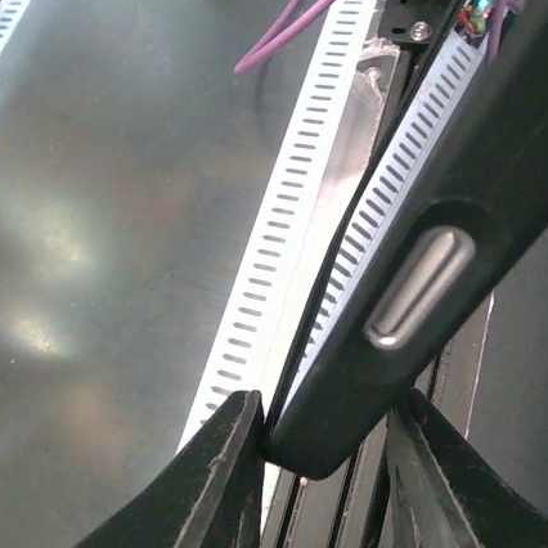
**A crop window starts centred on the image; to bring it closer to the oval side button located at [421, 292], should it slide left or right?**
right

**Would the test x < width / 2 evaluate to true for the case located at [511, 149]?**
no

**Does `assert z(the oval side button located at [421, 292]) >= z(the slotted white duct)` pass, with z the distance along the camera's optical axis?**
no

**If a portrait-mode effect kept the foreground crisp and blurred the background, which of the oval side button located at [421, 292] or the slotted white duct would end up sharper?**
the oval side button

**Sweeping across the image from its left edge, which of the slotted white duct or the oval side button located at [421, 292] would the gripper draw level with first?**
the slotted white duct

